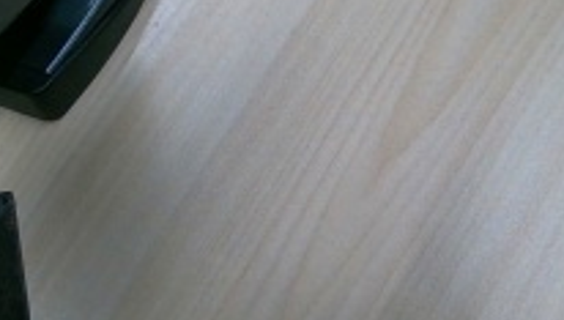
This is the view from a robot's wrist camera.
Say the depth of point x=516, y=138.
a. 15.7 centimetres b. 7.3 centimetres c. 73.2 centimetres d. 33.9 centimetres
a. 15.7 centimetres

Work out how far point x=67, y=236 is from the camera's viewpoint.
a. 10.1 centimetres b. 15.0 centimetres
b. 15.0 centimetres

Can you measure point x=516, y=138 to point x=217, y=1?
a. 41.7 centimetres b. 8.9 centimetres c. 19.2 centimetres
b. 8.9 centimetres

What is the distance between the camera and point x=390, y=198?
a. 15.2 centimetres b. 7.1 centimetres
a. 15.2 centimetres

